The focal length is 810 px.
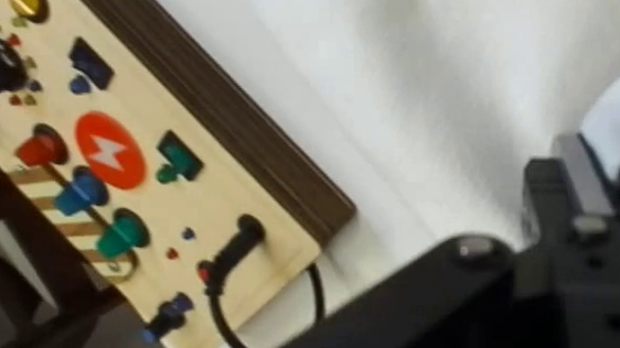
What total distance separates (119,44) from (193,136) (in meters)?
0.047

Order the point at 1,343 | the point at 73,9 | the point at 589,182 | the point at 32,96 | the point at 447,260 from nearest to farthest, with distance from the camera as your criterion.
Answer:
the point at 447,260 < the point at 589,182 < the point at 73,9 < the point at 32,96 < the point at 1,343

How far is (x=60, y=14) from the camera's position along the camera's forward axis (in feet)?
1.152

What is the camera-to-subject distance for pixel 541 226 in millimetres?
132

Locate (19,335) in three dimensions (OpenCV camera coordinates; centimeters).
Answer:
(-42.0, 23.4, 130.7)

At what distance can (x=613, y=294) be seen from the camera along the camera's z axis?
10.1cm

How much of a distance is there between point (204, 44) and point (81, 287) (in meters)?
1.114

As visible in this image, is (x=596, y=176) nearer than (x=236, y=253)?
Yes

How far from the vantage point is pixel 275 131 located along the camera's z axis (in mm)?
353

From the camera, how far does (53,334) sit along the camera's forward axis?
1.346m

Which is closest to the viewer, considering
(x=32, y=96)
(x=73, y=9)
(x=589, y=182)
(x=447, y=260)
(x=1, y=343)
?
(x=447, y=260)

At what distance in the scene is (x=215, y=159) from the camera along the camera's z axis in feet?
1.132

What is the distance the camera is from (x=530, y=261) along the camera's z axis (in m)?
0.125

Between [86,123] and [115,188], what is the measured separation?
0.034m

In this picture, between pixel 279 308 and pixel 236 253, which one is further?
pixel 279 308

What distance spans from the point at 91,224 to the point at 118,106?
0.081 meters

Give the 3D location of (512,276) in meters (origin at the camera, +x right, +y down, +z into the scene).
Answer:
(0.030, 0.016, 0.120)

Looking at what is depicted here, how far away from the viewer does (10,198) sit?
1217 mm

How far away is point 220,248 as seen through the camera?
376mm

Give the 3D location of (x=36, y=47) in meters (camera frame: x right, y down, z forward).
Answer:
(-0.116, -0.056, 0.371)

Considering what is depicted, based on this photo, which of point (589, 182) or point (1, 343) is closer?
point (589, 182)

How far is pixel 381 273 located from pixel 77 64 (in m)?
0.159

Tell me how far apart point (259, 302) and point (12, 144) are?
14.8 cm
